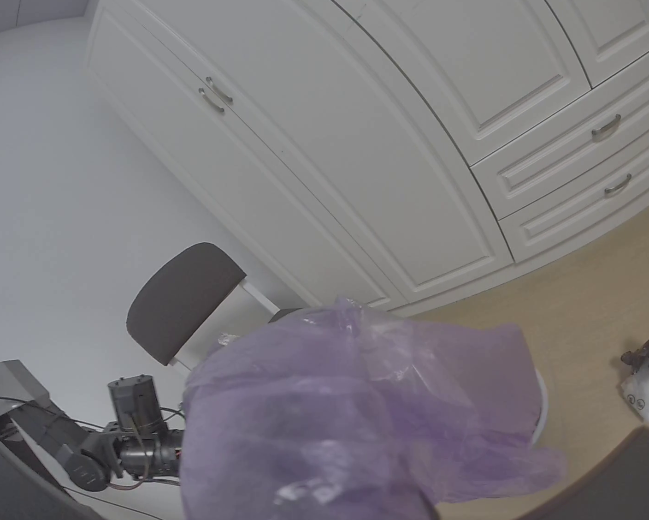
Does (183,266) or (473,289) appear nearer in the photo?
(183,266)

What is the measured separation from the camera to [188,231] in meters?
0.828

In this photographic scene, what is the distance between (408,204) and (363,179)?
14.3cm

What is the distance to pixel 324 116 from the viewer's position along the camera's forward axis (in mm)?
547

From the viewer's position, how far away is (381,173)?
1.991 feet

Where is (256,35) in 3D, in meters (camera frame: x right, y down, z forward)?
(-0.162, -0.560, 0.434)

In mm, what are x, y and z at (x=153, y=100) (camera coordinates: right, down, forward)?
(-585, -547, 598)

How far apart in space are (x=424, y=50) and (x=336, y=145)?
315 mm

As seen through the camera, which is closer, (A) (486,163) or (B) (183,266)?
(A) (486,163)

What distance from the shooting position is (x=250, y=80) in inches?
20.35

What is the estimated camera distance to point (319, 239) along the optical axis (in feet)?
2.658

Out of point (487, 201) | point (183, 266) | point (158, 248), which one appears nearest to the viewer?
point (487, 201)

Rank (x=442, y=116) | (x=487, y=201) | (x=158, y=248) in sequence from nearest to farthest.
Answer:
(x=442, y=116) < (x=487, y=201) < (x=158, y=248)

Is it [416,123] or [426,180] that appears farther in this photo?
[426,180]

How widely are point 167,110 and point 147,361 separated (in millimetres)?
871

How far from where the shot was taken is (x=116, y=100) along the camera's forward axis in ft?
2.003

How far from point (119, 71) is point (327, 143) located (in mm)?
855

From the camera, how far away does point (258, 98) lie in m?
0.547

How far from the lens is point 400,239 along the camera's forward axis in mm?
724

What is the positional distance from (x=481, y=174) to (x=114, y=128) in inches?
52.46

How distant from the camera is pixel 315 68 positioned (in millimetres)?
471

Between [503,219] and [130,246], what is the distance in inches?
47.53

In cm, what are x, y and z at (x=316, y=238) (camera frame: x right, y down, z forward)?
(-2.5, -7.4, 81.1)
